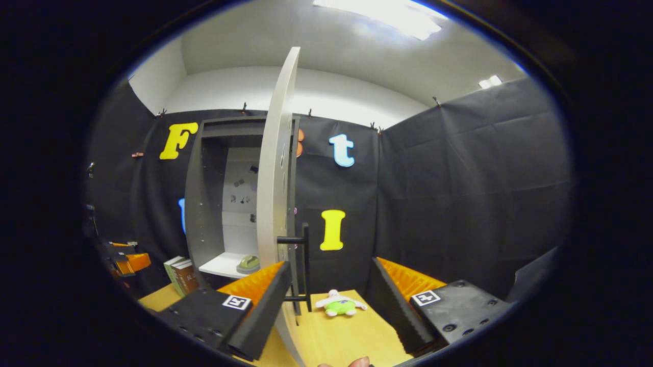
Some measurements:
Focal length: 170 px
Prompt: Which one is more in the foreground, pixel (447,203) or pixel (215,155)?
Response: pixel (215,155)

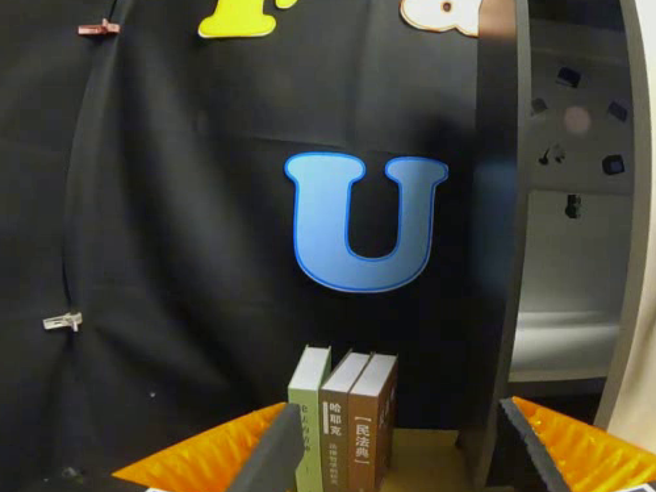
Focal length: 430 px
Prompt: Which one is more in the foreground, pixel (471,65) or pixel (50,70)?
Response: pixel (50,70)

